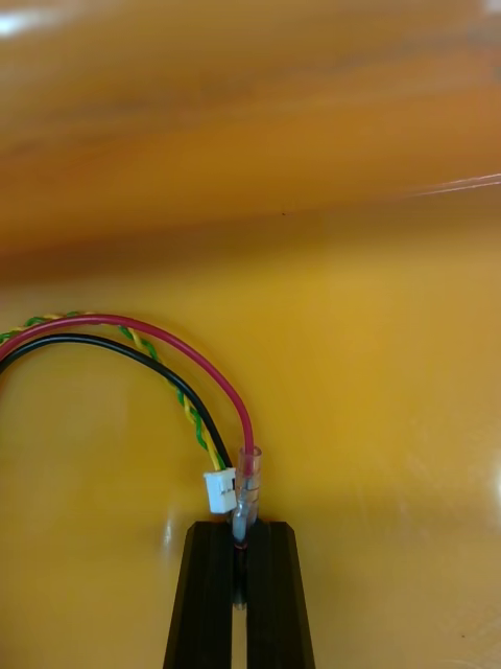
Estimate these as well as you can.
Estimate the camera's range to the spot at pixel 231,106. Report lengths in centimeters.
~7.8 cm

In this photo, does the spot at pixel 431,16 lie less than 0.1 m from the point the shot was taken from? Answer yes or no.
yes

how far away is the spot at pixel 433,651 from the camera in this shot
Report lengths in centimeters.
~10.5 cm

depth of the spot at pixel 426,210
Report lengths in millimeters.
~79 mm

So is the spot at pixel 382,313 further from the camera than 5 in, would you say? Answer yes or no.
no

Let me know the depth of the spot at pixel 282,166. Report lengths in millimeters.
~80 mm

